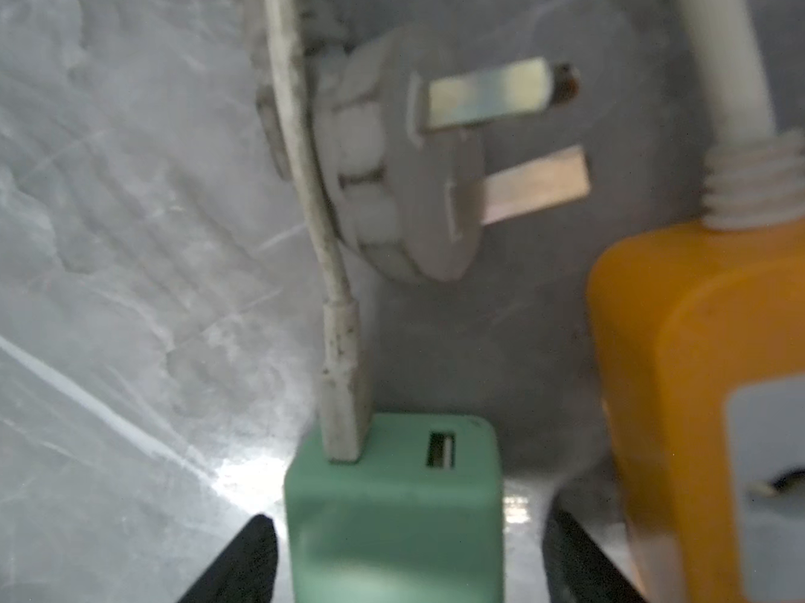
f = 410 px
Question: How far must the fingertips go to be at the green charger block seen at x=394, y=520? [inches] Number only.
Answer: 1.2

